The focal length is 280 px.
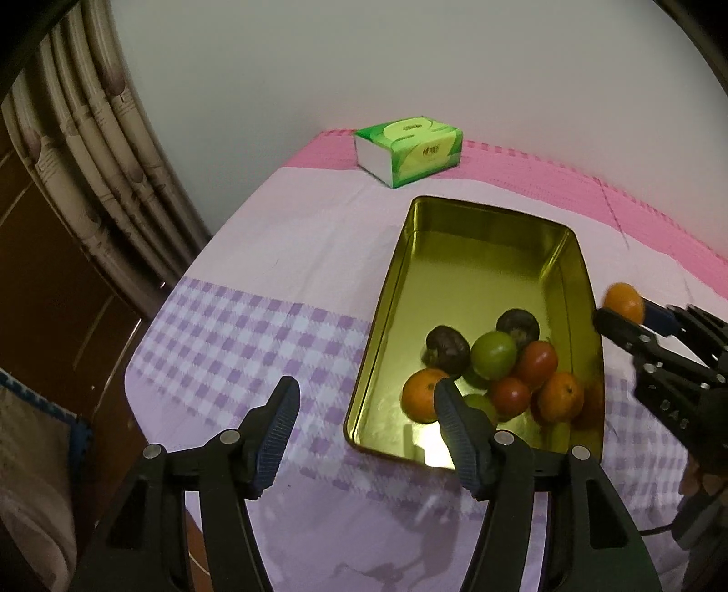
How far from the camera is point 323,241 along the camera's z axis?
303 mm

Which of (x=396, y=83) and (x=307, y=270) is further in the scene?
(x=396, y=83)

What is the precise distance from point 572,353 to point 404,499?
184 millimetres

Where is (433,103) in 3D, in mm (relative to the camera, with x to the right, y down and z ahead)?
(120, -359, 386)

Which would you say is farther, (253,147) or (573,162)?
(253,147)

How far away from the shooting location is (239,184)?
2.366 ft

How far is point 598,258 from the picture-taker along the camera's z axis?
255 mm

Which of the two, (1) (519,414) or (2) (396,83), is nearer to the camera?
(1) (519,414)

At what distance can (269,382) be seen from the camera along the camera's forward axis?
0.715 ft

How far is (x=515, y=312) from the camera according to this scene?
0.20 m

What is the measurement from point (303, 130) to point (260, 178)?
8.92 inches

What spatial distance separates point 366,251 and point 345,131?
0.36 meters

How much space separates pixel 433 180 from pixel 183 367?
385mm

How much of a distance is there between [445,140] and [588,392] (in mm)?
346

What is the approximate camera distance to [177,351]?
244 millimetres

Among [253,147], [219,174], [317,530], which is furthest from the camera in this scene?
[219,174]

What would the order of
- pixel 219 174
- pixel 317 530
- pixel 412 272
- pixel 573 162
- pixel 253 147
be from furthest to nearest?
pixel 219 174 > pixel 253 147 > pixel 573 162 > pixel 412 272 > pixel 317 530

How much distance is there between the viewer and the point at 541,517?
131mm

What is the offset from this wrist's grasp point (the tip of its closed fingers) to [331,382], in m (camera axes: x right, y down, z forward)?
(-0.026, 0.024, 0.083)

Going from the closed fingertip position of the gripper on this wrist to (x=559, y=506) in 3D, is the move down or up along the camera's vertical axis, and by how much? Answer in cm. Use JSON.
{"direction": "down", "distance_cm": 1.9}

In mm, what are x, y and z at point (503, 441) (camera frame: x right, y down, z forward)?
(42, 40, 71)

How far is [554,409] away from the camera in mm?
156

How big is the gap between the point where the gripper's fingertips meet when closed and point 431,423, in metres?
0.09

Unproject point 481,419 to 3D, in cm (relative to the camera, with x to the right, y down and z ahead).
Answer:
(3.9, 3.8, 8.4)

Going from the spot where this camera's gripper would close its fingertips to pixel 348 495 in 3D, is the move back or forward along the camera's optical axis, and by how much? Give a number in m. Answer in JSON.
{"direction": "forward", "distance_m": 0.036}

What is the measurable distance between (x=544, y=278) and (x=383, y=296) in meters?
0.18

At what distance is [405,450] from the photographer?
0.588 feet
